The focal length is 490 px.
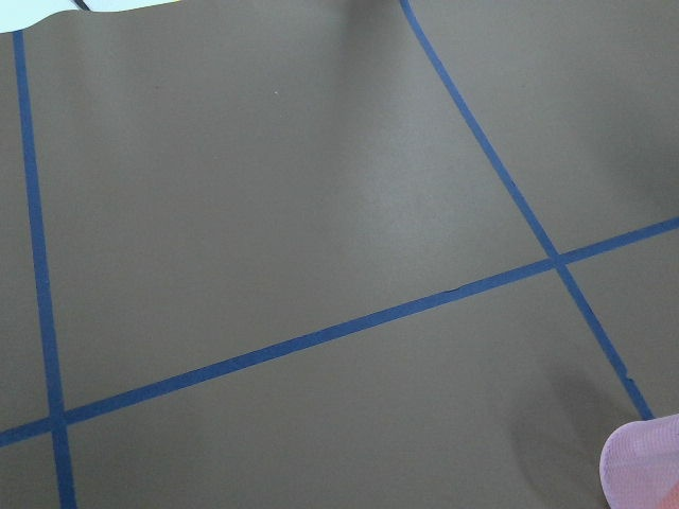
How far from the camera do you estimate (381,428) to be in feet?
1.133

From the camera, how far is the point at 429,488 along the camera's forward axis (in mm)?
331

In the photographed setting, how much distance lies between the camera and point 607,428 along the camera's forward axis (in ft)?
1.133

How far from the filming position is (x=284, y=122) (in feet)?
1.462

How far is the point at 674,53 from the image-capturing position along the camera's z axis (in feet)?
1.581

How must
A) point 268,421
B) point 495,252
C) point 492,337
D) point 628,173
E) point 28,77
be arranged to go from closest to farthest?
point 268,421, point 492,337, point 495,252, point 628,173, point 28,77

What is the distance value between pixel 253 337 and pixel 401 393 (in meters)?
0.117

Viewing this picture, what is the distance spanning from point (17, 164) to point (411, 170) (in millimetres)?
342

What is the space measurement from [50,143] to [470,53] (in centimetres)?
39.8

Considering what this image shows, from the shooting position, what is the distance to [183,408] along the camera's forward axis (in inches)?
13.75

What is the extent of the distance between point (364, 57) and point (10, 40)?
34.9 cm

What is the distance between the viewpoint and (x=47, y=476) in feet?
1.087

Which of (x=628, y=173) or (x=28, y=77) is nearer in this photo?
(x=628, y=173)

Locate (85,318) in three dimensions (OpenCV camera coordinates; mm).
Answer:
(-193, 47, 374)

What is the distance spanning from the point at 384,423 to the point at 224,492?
0.117 meters

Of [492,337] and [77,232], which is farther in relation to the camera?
[77,232]

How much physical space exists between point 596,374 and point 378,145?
0.829 feet

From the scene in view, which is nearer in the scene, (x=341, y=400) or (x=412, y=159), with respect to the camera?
(x=341, y=400)

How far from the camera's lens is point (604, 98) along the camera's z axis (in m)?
0.459

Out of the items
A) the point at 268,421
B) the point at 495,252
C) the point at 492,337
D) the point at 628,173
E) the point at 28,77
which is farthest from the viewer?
the point at 28,77

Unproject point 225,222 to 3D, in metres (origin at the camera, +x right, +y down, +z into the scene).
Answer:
(-0.094, -0.029, 0.407)

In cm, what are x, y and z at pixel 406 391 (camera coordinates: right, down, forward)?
(4.9, 9.7, 35.5)

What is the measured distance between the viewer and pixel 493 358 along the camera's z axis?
0.364 m
